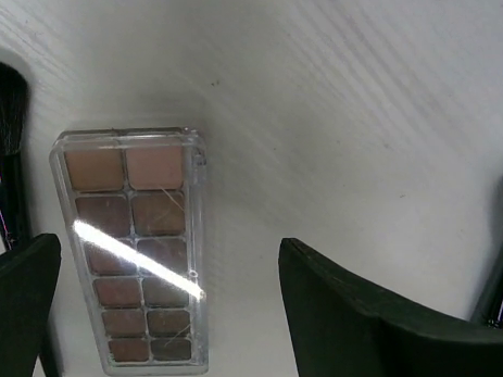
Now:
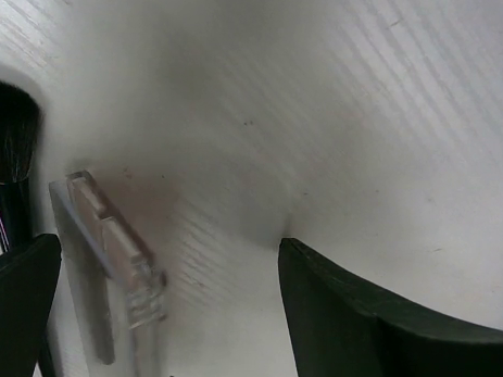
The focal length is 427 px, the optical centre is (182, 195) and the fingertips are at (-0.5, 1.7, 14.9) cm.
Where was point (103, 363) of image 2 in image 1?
[105, 353]
